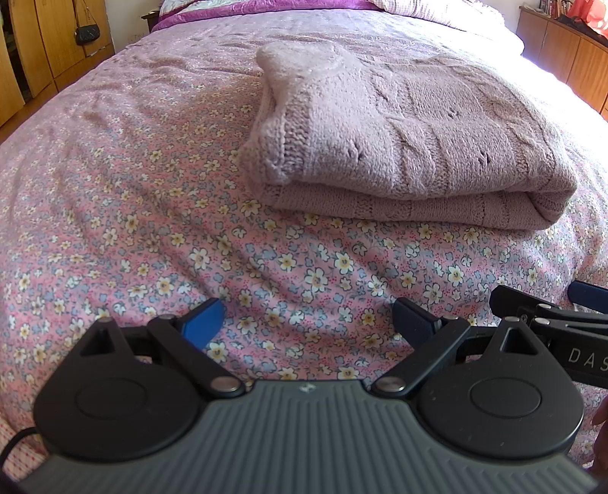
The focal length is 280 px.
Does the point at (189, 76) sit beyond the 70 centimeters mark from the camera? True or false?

False.

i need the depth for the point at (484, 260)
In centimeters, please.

The depth is 16 centimeters.

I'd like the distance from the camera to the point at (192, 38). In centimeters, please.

It's roughly 59 centimeters from the lens.

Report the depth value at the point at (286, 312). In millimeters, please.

It's about 152 millimeters away.

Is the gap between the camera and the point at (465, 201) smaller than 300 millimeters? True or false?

True.

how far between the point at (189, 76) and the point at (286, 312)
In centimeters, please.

roughly 32 centimeters

